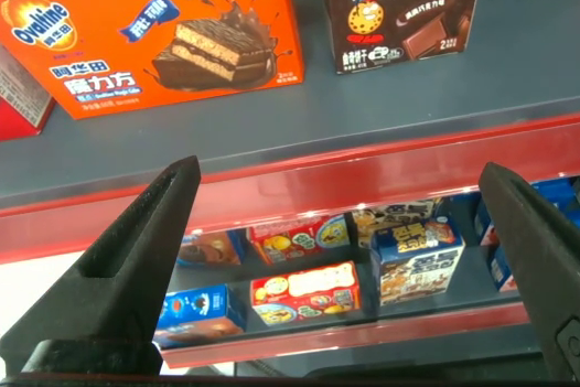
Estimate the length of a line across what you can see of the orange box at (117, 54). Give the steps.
Physical span ≈ 18.0 cm
Endpoints: (13, 54), (300, 54)
Span in the image = 300 - 13 = 287 px
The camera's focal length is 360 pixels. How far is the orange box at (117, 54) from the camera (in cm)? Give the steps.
Depth = focal length × physical span / span in the image = 360 × 18.0 / 287 = 22.6 cm
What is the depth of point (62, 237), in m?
0.239
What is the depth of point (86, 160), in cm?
24.1
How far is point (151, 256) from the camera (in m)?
0.089
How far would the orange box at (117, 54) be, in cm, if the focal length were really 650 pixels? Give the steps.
Depth = focal length × physical span / span in the image = 650 × 18.0 / 287 = 40.8 cm
